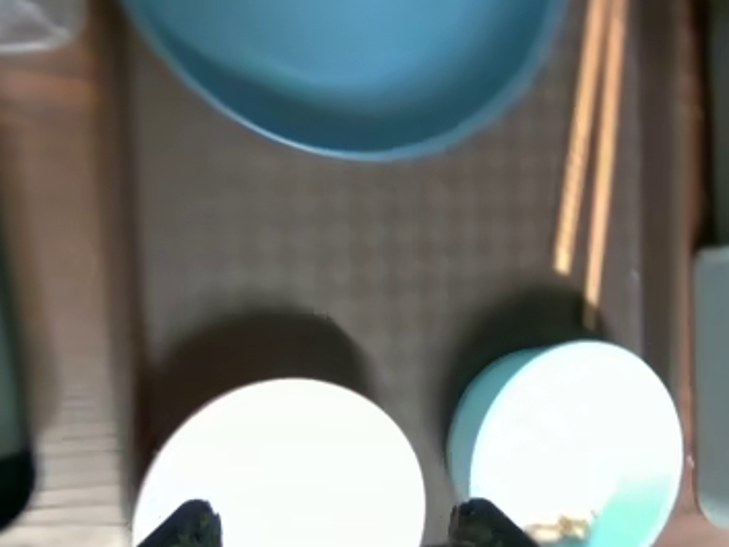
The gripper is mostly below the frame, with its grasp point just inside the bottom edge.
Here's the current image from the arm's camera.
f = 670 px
Tell me how to nudge the arm so it's aiming right at the pale blue bowl at (356, 34). [centimetres] Use signs: + is left and down.
=> (-1.2, -4.4)
Would you say the brown serving tray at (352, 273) is less than 10 cm from the gripper's fingertips? Answer yes or no.
=> No
What advance is still needed to bring the fingertips level with the pale blue bowl at (356, 34) in centimetres?
=> 26.8
